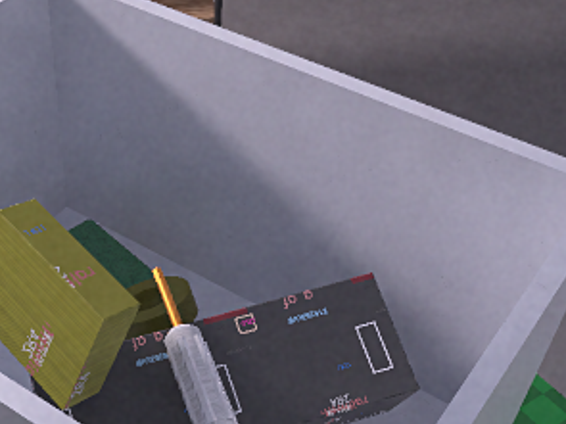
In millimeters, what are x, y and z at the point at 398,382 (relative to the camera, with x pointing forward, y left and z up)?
(557, -64, -96)

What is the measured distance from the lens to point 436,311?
65.5 centimetres

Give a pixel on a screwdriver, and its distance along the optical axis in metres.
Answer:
[196,376], 0.505 metres

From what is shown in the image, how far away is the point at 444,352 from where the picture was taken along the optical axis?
672 millimetres

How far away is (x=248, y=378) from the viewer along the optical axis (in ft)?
1.77

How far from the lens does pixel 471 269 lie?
2.034ft

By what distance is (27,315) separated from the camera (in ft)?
1.63

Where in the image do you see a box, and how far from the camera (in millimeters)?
(50, 302), 481 millimeters

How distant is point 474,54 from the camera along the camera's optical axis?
252.1 centimetres

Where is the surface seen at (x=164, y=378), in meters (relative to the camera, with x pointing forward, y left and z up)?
(0.531, 0.065, -0.092)

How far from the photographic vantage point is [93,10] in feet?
2.18

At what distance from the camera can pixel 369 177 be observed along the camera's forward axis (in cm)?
62.0
